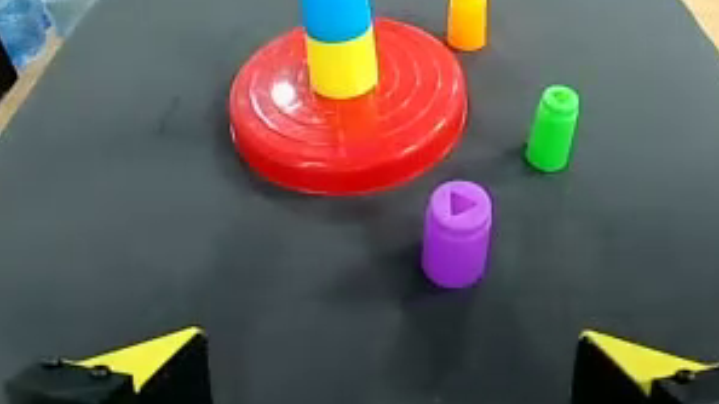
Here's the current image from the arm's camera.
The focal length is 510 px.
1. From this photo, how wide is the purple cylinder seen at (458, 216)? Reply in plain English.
32 mm or so.
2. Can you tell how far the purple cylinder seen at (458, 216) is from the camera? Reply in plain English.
Somewhere near 240 mm.
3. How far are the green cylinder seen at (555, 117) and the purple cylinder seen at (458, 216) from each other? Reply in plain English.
Roughly 100 mm.
